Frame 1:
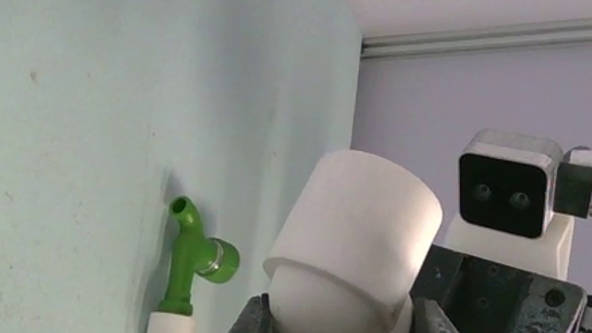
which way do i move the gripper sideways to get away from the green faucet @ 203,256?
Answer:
Right.
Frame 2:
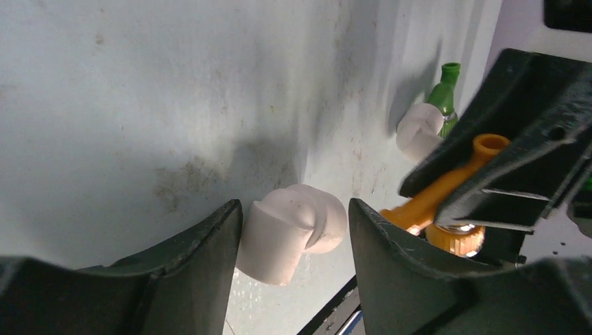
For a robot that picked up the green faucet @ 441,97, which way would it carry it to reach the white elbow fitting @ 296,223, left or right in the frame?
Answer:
Left.
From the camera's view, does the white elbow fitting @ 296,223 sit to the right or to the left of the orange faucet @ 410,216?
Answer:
Left.
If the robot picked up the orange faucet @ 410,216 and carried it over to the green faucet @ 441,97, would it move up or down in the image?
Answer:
Up.
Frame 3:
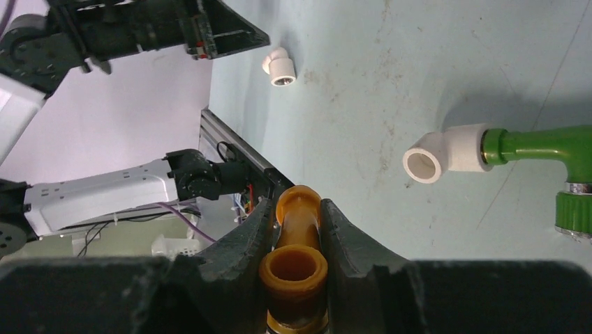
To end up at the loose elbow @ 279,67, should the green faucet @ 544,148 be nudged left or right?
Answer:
Left.
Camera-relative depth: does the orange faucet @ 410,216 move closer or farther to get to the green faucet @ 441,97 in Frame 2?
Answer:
Farther.
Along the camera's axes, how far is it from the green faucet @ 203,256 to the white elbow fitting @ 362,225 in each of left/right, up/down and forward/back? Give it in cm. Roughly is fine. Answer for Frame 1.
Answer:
Right 13 cm, then up 1 cm, then back 35 cm.
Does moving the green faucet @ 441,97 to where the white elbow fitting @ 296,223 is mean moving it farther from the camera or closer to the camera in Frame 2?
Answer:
Closer.
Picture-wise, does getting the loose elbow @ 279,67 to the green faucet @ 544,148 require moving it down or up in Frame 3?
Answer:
Down.
